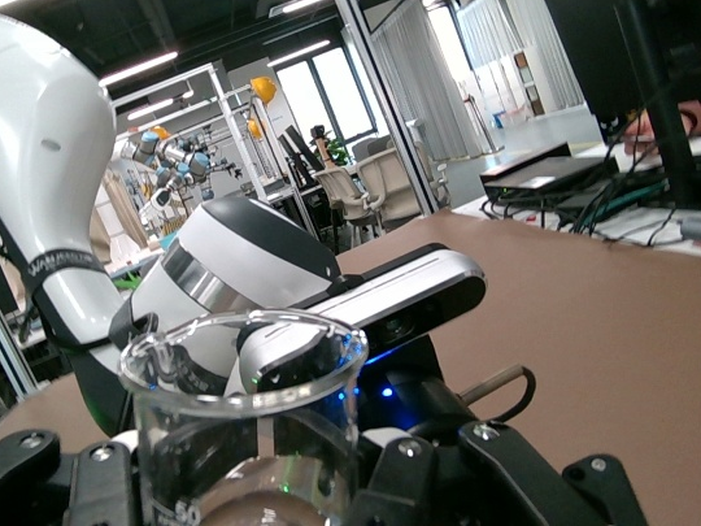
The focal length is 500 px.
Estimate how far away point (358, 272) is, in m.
1.128
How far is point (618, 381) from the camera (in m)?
0.449
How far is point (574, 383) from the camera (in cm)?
46.9
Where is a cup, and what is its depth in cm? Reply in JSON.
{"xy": [244, 399], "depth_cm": 9.2}
